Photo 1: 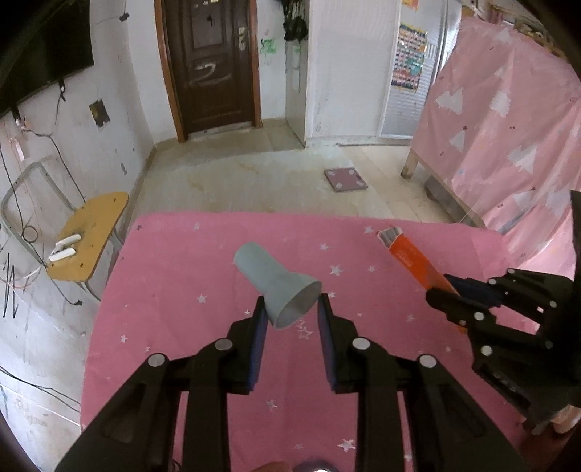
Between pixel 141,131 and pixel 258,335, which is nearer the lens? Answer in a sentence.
That's pixel 258,335.
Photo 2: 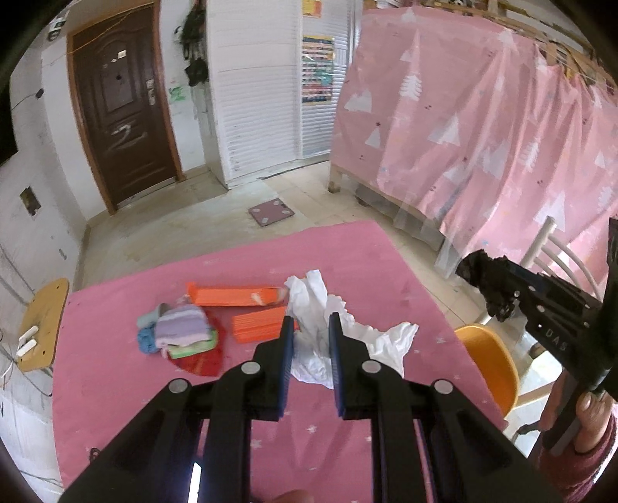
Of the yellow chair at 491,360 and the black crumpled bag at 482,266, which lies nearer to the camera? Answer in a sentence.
The black crumpled bag is nearer the lens.
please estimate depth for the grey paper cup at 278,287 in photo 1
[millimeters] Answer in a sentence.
The depth is 101 mm.
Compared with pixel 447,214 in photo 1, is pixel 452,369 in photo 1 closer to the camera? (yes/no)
Yes.
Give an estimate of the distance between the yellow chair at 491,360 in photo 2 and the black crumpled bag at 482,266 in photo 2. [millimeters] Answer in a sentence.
It's about 337 mm.
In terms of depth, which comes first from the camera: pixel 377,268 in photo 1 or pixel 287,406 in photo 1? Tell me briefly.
Pixel 287,406 in photo 1.
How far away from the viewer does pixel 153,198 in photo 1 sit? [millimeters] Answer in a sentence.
That's 1407 mm.
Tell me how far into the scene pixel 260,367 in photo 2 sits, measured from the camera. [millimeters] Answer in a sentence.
Its depth is about 76 mm.
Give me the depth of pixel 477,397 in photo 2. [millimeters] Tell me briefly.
Somewhere near 190 mm.
